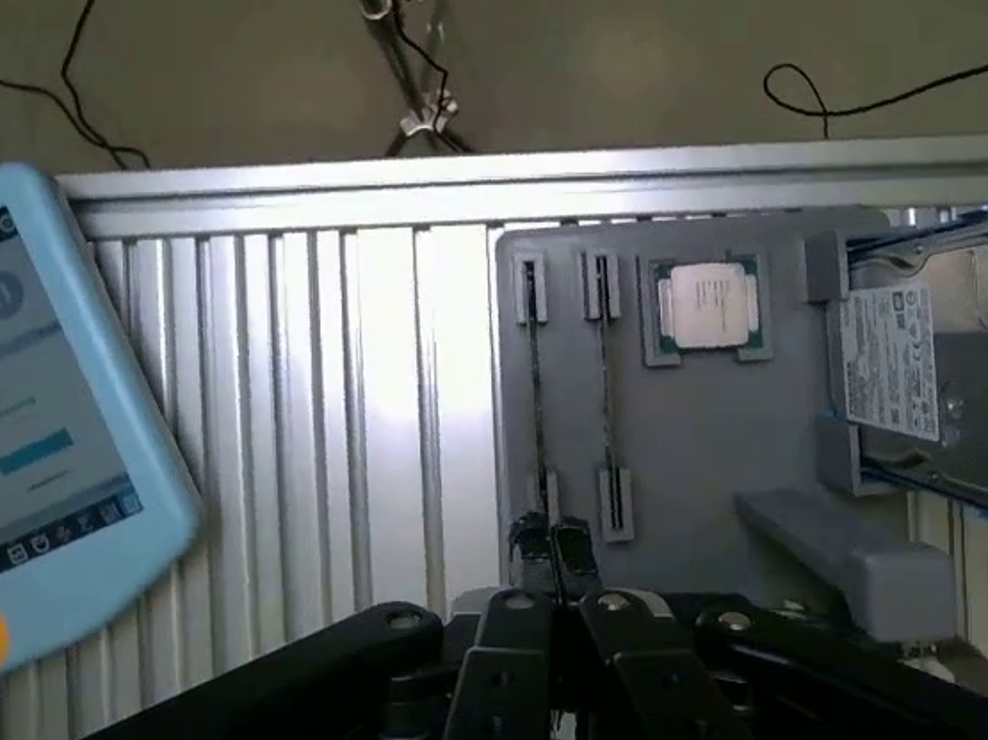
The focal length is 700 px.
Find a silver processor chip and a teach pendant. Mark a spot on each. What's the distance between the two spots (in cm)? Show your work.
Silver processor chip: pixel (705, 306), depth ≈ 34.9 cm
Teach pendant: pixel (29, 436), depth ≈ 34.0 cm
Offset in the image plane ≈ 33.9 cm
Depth offset = 34.9 - 34.0 = 0.9 cm
Distance = √(offset in the image plane² + depth offset²) = √(33.9² + 0.9²) = 33.9 cm
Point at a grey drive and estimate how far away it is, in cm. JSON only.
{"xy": [937, 370], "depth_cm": 26.3}
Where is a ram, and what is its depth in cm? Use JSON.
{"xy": [536, 408], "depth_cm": 35.9}
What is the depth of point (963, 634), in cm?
36.7
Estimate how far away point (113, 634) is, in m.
0.374
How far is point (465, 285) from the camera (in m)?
0.374
